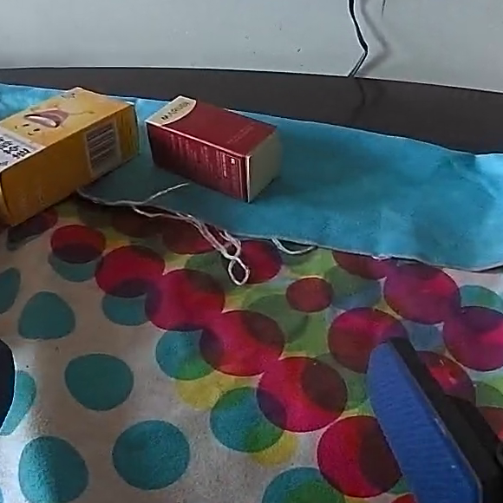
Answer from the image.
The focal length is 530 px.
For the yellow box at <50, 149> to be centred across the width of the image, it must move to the right.
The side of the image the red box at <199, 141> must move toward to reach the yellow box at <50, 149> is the left.
